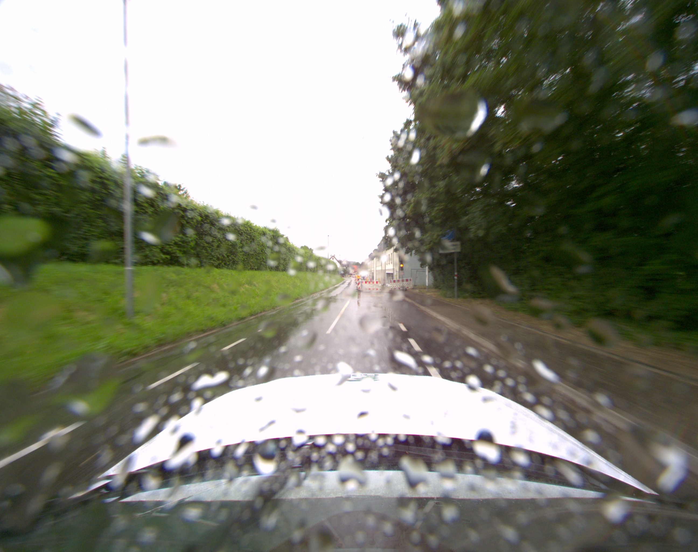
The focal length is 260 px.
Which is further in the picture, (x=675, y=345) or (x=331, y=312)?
(x=331, y=312)

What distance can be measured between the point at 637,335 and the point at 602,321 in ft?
2.65

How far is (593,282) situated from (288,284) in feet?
59.8

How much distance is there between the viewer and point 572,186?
5.62m

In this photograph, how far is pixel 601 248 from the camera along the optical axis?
18.9 feet

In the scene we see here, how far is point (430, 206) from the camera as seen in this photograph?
27.4ft

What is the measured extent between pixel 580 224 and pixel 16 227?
13459 mm

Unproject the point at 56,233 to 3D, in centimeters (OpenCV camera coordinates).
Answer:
(-818, -112, 719)

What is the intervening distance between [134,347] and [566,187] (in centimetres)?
970

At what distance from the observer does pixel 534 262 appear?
8.14 meters

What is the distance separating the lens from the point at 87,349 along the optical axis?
458 cm

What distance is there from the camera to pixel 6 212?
642 cm

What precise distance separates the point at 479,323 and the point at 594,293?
2.56 m

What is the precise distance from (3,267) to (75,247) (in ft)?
8.70

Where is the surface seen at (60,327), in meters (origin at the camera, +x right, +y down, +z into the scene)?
(-5.38, 0.96, 4.79)

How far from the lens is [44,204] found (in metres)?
6.98

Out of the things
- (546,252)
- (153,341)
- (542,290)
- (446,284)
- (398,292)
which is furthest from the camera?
(398,292)

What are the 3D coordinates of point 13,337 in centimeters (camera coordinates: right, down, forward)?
(-546, 99, 418)

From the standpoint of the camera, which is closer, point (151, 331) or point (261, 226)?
point (151, 331)

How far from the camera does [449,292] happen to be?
604 inches

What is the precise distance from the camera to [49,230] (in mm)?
7088

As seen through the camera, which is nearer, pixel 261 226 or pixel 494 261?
pixel 494 261

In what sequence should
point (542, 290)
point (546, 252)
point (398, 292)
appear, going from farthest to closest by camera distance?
point (398, 292), point (542, 290), point (546, 252)
